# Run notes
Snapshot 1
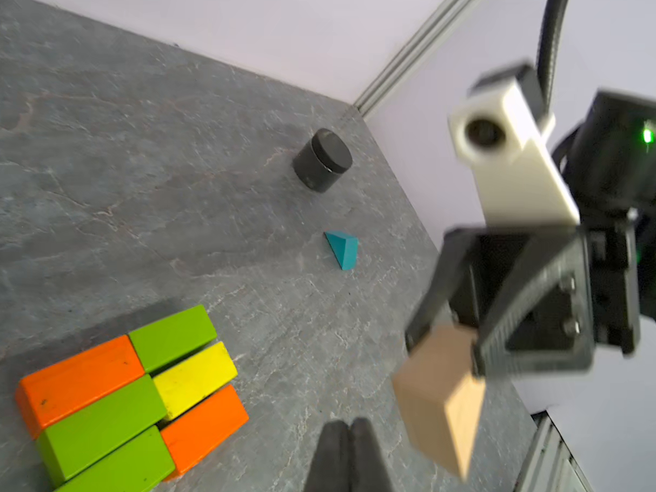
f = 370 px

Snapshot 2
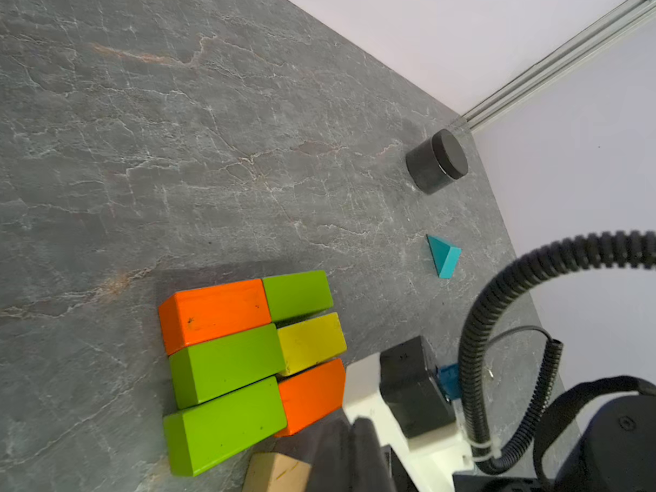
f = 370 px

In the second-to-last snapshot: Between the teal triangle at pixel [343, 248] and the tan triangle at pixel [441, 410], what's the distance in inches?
14.4 inches
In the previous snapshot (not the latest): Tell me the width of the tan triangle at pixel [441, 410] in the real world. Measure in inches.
1.3 inches
